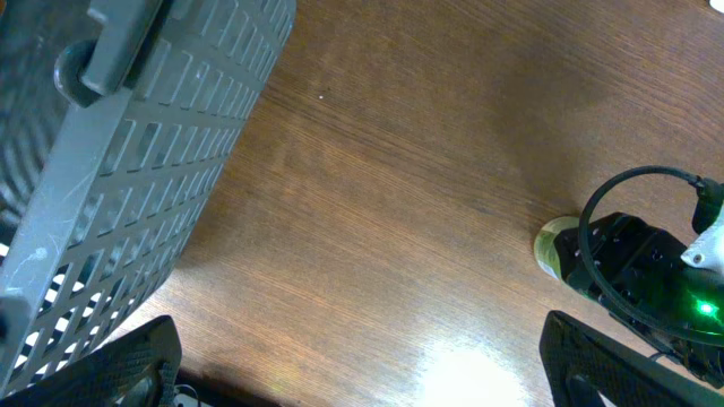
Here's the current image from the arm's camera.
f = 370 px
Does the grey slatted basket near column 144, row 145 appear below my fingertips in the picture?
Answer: No.
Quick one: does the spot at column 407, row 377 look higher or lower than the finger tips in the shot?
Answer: Lower.
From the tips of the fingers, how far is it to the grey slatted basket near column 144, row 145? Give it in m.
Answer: Approx. 0.152 metres.
